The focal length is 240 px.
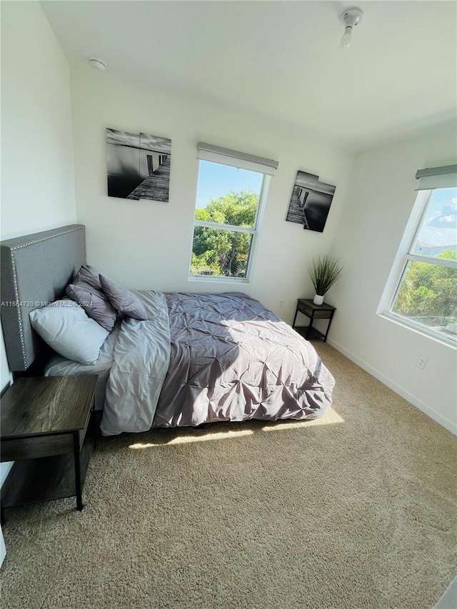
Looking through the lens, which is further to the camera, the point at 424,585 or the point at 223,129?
the point at 223,129

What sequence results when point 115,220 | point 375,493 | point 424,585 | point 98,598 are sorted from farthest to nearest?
point 115,220, point 375,493, point 424,585, point 98,598

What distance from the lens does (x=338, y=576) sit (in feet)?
3.52

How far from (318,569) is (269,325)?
4.87 feet

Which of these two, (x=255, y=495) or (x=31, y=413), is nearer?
(x=31, y=413)

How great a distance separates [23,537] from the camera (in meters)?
1.04

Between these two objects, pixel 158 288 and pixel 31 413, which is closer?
pixel 31 413

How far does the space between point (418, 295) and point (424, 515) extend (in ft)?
6.06

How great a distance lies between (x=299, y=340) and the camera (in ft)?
6.45

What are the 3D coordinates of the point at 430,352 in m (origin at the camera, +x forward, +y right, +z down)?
(2.20, 1.86, 0.44)

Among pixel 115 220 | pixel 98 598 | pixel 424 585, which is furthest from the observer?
pixel 115 220

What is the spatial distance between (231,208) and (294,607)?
309 centimetres

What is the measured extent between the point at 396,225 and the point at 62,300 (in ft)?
10.2

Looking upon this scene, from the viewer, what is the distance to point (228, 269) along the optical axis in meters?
3.17

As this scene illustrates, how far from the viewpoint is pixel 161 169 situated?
95.1 inches

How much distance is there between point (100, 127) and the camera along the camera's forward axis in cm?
218

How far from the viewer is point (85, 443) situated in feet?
4.59

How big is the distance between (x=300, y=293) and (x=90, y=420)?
9.57 ft

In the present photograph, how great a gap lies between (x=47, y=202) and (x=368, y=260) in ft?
10.3

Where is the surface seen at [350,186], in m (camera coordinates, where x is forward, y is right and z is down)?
(3.11, 1.59, -1.53)

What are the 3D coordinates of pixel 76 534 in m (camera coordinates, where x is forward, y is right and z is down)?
(1.08, -0.68, 1.04)

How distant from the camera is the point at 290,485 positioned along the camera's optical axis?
1.42m

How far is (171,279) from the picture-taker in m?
2.87
